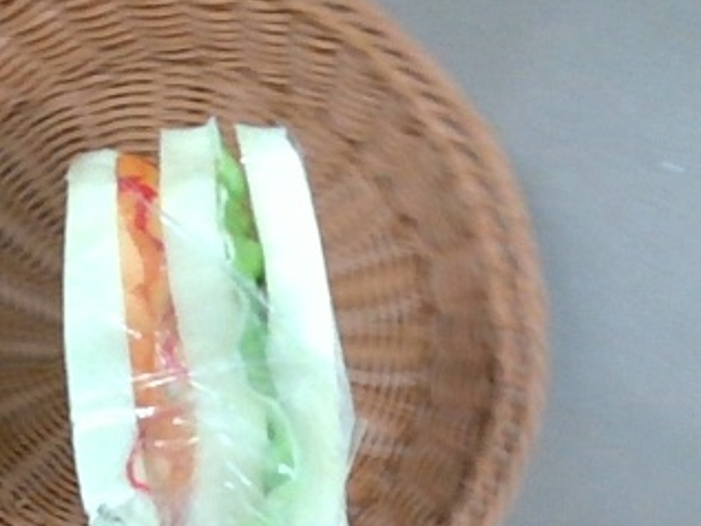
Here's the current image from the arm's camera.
Relative to the sandwich at x=208, y=463, how far back does point x=476, y=182 sit in centimetres? Just the number.
Answer:
17
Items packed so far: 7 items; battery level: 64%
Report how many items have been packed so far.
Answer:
So far, 7 items have been packed.
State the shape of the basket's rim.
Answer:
Round and curved
In this image, is point x=250, y=180 over 30 centimetres away from the camera? (yes/no)
Answer:
no
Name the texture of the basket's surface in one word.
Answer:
Woven
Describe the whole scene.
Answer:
A sandwich in clear plastic wrap sits in a round brown wicker basket. It has three pale slices of bread, with an orange and red filling in one gap and a green filling in the other. The basket rests on a plain grey surface.
